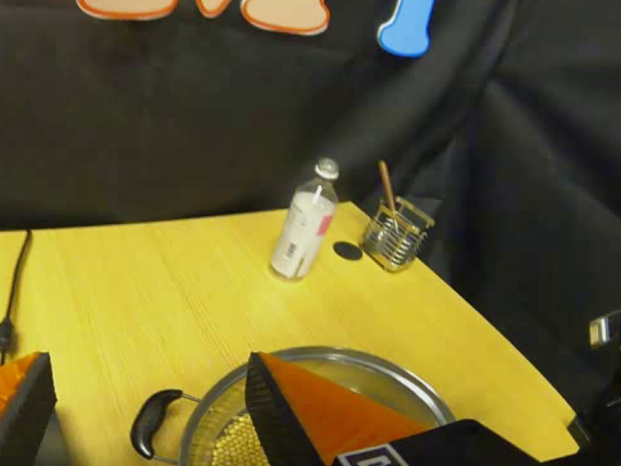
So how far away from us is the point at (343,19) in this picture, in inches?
20.0in from the camera.
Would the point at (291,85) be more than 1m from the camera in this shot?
no
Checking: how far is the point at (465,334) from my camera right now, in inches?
The point at (465,334) sits about 22.6in away.
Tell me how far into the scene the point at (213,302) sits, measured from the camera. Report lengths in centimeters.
46.9cm or so.
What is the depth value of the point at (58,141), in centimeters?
Somewhere near 39.8cm.
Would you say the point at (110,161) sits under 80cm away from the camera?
yes
